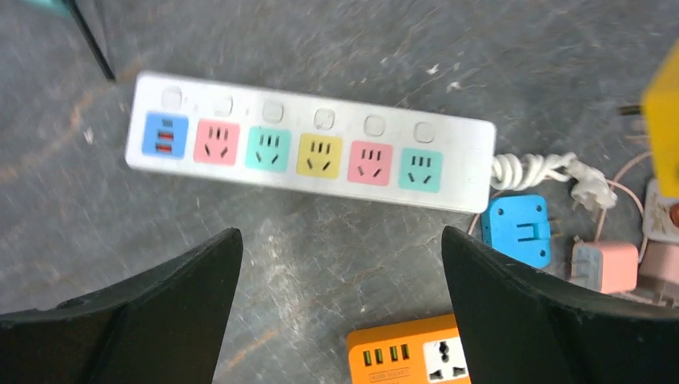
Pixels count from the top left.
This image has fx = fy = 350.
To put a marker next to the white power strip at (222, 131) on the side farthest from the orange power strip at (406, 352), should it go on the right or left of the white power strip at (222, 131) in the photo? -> Left.
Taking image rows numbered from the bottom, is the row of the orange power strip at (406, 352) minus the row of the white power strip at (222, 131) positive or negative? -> Negative.
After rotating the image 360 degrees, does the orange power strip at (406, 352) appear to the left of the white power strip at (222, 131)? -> No.
